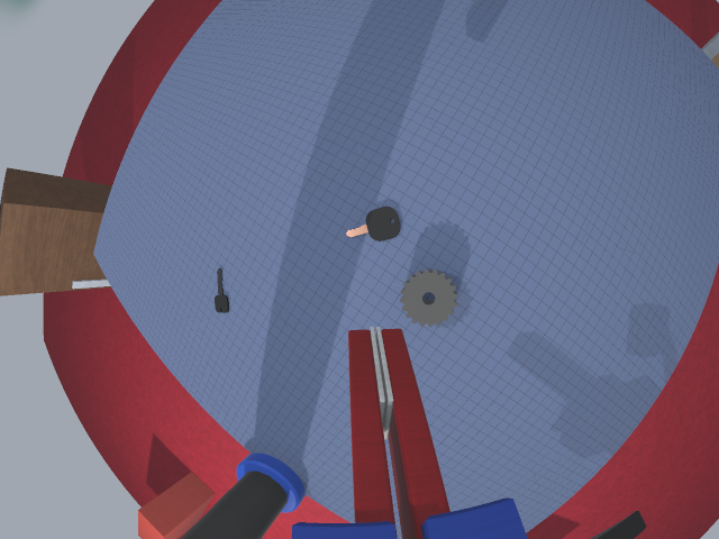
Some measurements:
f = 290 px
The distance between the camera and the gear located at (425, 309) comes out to 21.0 centimetres.
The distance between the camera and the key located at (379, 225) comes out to 23.5 centimetres.
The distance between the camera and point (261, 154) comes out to 26.9 centimetres.
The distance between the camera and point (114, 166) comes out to 173.1 centimetres.
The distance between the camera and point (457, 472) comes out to 22.3 centimetres.
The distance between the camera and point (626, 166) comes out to 17.3 centimetres.
